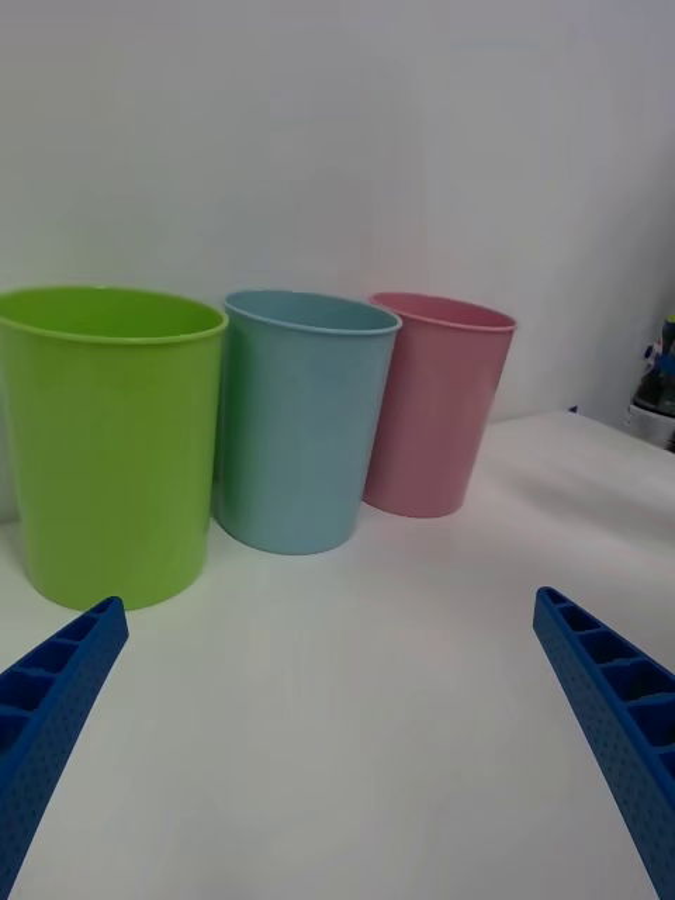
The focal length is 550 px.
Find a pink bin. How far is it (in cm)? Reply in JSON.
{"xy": [443, 376], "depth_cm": 55.9}
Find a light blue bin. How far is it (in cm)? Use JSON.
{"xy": [301, 401], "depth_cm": 46.2}
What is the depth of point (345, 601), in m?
0.484
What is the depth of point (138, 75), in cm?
44.5
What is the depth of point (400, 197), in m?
0.644
